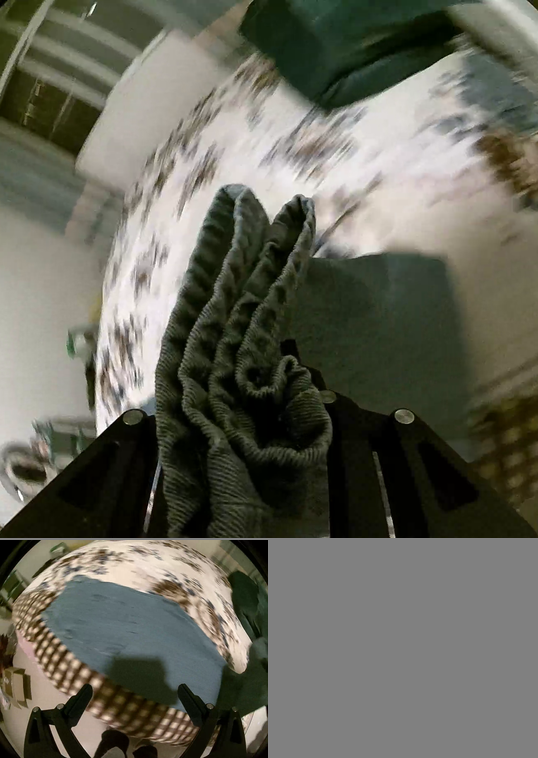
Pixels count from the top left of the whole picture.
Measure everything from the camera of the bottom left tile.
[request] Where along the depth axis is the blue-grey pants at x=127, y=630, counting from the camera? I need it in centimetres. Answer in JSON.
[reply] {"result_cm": 19.8}
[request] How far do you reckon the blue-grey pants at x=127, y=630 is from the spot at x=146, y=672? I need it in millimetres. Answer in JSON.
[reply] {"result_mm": 87}
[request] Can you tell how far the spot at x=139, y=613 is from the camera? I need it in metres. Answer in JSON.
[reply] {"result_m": 0.212}
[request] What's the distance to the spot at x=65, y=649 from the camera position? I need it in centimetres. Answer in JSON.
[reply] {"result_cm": 17.0}
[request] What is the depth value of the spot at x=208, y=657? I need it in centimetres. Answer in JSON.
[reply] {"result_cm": 21.7}
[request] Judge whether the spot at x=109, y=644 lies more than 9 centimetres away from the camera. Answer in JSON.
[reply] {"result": true}
